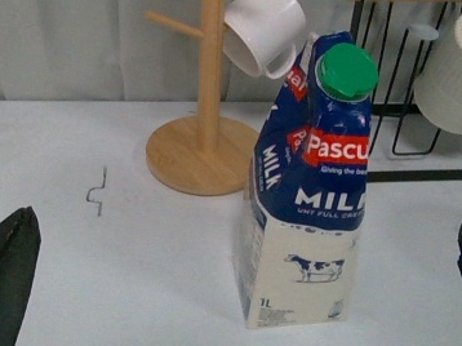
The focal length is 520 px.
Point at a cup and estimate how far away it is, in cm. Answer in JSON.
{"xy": [265, 20], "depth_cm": 46.3}
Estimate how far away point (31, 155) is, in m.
0.539
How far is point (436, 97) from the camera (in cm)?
47.3
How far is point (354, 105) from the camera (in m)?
0.269
